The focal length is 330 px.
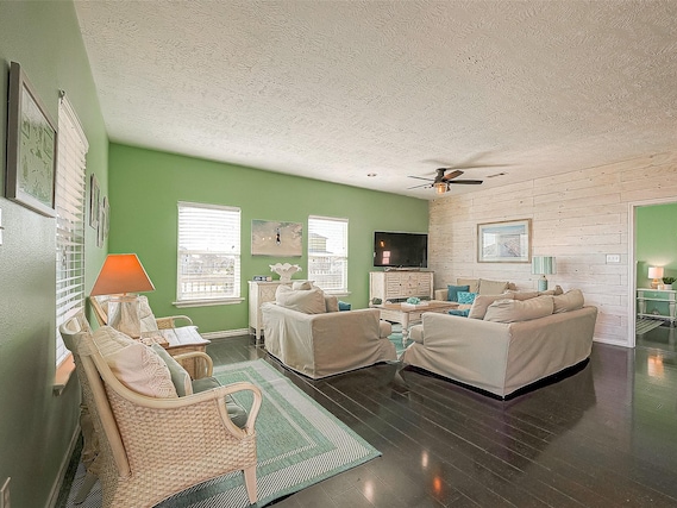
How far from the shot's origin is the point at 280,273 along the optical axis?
5749 mm

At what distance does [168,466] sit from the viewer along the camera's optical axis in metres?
1.54

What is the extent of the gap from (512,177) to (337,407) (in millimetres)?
5191

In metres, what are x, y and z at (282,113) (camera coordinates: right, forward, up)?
(-0.58, 3.54, 1.48)

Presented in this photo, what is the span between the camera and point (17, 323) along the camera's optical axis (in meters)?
1.32

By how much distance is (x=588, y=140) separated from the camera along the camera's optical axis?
4139 millimetres

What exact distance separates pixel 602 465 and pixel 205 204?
5398mm

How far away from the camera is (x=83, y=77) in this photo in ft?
8.42

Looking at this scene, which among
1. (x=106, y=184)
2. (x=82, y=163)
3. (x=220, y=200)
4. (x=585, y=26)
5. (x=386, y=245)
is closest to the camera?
(x=585, y=26)

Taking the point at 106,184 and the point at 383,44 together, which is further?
the point at 106,184

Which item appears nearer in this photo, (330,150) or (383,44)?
(383,44)

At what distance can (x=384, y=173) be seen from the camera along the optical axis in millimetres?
5877

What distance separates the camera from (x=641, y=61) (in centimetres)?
247

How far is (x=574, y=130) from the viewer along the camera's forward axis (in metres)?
3.82

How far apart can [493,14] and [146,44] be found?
7.86 ft

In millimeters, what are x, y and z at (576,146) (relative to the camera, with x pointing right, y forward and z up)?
(3170, 4362, 1425)

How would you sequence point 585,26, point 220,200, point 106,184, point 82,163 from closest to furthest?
point 585,26
point 82,163
point 106,184
point 220,200

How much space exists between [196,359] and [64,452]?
0.88 meters

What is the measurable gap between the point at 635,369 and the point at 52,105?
5.84 m

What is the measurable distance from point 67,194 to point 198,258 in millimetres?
3124

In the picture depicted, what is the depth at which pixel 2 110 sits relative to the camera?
1.18 metres

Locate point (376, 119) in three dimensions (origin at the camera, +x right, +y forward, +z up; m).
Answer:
(0.42, 3.64, 1.47)
